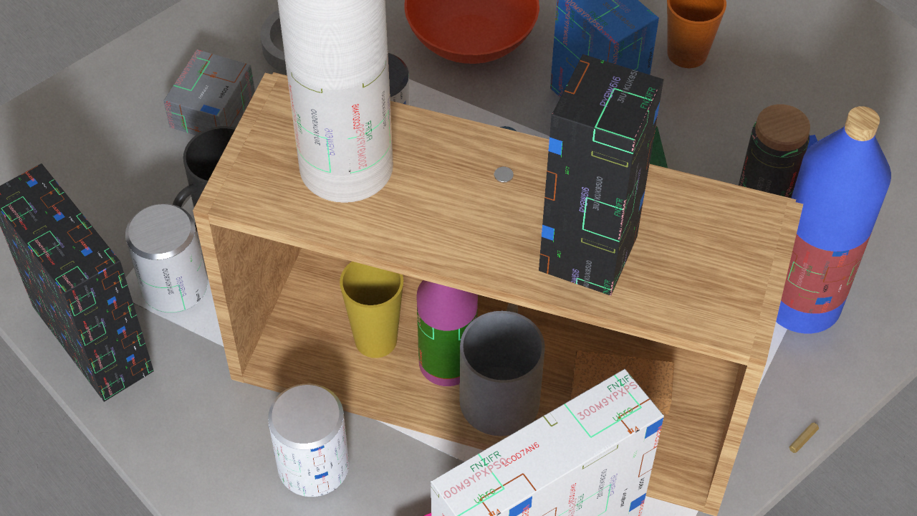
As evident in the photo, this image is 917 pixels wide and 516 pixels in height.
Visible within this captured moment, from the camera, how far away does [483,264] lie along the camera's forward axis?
1.365 metres

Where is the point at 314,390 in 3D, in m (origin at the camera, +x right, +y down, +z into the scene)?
(-0.142, 0.132, 1.510)

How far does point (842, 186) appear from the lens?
4.869ft

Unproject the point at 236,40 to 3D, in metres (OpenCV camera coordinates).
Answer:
(-0.281, -0.276, 1.934)

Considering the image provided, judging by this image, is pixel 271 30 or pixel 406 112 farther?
pixel 271 30

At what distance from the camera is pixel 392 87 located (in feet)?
5.709

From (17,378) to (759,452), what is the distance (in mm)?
1380

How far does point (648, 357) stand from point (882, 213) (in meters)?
0.357

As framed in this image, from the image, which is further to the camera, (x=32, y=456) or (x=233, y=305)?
(x=32, y=456)

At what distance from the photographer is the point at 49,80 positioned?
189.4 cm

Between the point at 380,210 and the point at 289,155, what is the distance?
0.109m

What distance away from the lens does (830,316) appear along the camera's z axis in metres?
1.661

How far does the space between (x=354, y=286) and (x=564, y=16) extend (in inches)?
16.64

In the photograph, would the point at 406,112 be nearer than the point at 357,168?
No

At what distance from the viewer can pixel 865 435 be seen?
244.9 centimetres

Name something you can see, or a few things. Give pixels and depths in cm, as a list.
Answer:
- bottle (833, 221): 151.6 cm

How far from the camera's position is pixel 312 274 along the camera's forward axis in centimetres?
170.6

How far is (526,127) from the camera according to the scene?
1.850 m
